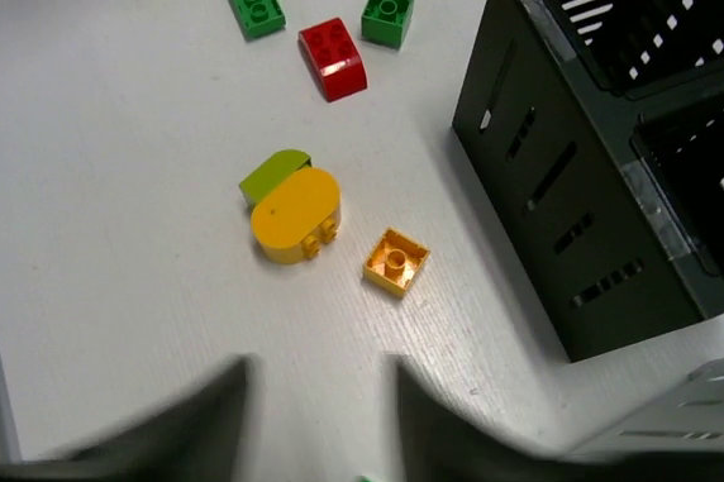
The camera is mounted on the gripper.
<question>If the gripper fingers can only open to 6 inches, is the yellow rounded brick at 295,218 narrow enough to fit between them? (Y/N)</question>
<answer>Y</answer>
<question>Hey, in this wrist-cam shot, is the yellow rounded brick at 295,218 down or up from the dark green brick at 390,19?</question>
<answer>Down</answer>
